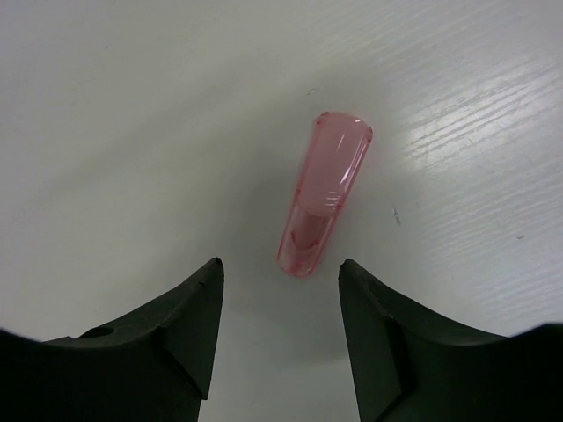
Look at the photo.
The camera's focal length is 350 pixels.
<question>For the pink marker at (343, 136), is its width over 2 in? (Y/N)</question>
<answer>N</answer>
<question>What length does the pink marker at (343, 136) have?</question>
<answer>Roughly 3 in</answer>
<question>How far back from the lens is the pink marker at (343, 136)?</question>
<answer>Roughly 6 in</answer>
